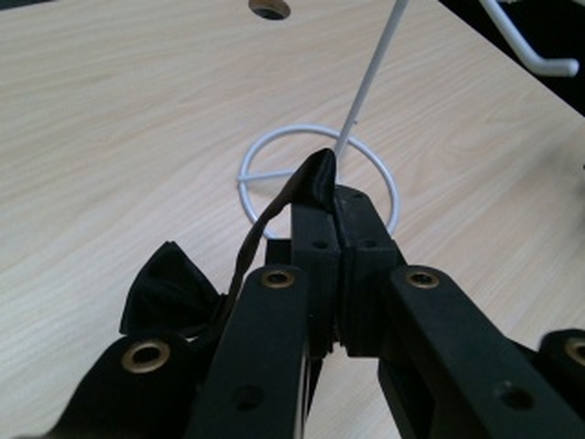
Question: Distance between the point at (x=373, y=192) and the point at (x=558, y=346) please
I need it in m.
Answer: About 0.293 m.

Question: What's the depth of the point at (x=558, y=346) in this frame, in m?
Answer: About 0.061 m.

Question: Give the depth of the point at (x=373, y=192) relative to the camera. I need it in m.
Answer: About 0.349 m.

